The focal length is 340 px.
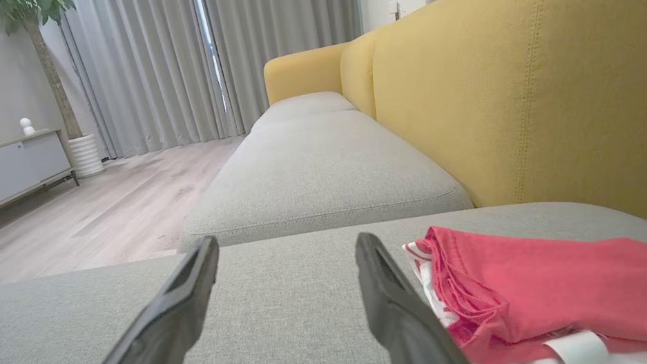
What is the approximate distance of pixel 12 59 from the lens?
259.9 centimetres

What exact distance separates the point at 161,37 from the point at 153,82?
17.59 inches

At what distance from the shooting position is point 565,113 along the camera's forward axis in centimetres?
52.7

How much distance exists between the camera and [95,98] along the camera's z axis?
11.416ft

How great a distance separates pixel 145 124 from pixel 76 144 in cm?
87.3

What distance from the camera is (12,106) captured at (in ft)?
8.221

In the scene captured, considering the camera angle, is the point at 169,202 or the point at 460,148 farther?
the point at 169,202

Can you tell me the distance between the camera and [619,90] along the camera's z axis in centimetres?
51.5

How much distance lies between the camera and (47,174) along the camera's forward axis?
234.9 centimetres

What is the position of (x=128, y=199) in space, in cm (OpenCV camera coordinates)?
(-125.8, 10.6, 205.9)

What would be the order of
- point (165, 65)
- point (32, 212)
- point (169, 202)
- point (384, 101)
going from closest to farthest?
point (384, 101) < point (169, 202) < point (32, 212) < point (165, 65)

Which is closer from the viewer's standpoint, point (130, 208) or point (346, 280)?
point (346, 280)

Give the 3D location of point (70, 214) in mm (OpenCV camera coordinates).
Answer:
(-1600, 197, 1963)

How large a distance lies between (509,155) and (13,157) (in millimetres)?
2811

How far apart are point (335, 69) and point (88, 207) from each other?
6.574 feet

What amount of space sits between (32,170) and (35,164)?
68 millimetres

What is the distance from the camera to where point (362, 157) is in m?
0.784

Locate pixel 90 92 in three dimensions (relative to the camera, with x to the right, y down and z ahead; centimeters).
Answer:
(-249.5, -96.7, 346.0)

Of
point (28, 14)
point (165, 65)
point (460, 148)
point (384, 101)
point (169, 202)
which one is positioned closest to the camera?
point (460, 148)

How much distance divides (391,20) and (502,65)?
198.1cm

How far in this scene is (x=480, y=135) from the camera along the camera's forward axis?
632 millimetres

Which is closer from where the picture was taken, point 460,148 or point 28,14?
point 460,148

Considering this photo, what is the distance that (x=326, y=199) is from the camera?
622 mm
